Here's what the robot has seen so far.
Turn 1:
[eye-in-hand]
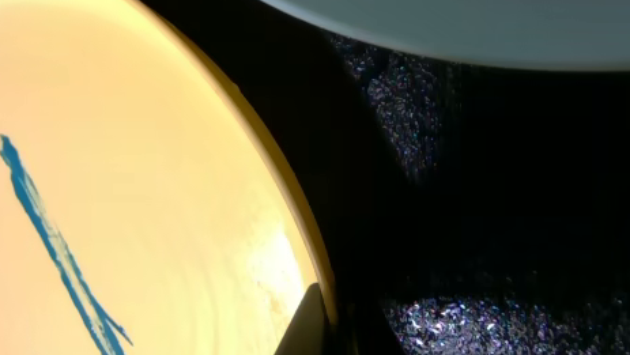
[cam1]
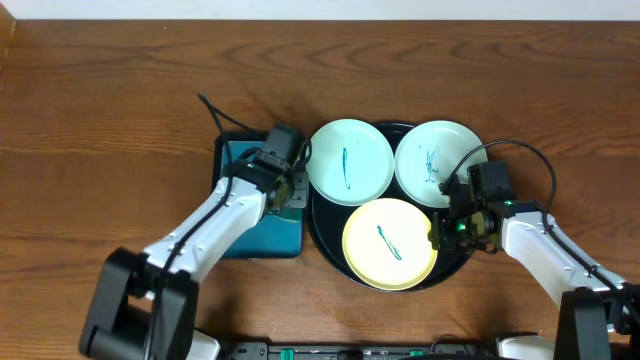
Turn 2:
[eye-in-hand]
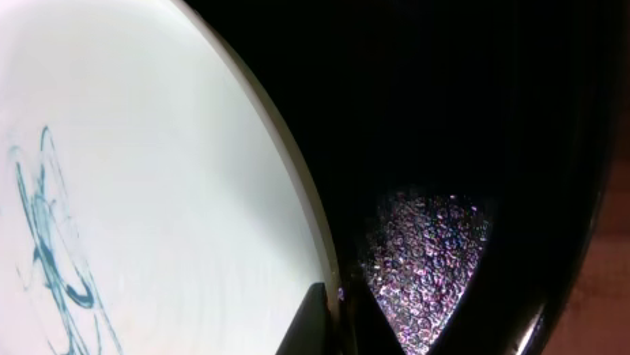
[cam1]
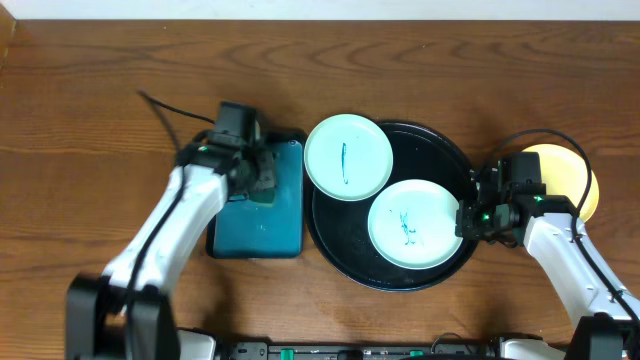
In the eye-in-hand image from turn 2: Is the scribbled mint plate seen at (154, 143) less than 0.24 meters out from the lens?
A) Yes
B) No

A

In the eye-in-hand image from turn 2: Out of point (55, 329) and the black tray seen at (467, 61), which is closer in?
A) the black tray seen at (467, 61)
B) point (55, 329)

A

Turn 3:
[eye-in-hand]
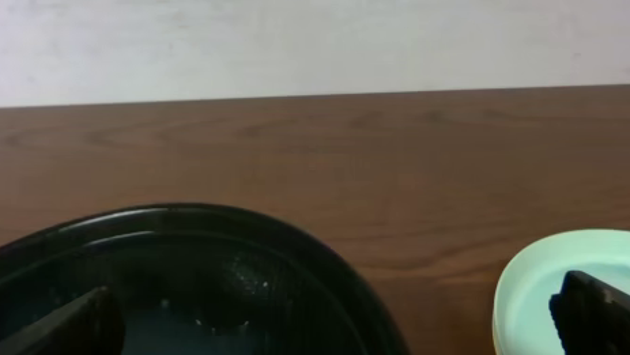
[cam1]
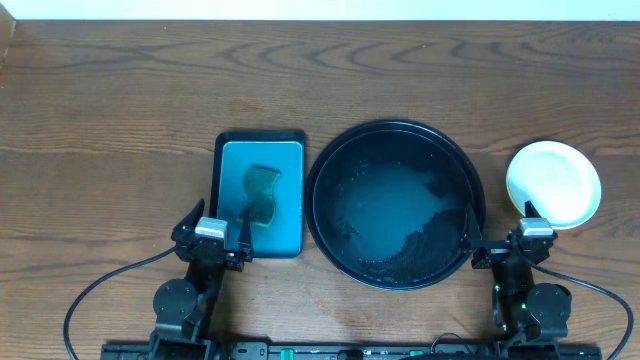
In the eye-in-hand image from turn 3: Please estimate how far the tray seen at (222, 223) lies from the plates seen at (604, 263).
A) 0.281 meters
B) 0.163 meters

A

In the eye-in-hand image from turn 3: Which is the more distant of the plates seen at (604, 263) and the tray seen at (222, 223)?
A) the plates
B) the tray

B

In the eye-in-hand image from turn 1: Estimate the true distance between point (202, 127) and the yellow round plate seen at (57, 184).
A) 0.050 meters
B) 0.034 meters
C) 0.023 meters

A

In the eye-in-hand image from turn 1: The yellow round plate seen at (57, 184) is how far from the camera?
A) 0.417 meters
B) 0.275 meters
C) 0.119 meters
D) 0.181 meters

C

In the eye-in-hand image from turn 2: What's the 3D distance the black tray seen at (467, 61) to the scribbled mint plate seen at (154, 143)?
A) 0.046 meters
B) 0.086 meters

B

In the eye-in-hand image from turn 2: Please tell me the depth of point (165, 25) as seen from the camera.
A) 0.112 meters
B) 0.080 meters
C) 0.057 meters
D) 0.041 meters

A

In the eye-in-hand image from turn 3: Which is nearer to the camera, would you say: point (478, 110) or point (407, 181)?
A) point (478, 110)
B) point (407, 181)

B

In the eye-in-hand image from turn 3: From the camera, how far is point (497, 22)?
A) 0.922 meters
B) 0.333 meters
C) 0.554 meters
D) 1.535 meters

C

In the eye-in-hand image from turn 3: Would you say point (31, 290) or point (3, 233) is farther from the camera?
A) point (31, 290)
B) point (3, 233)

B

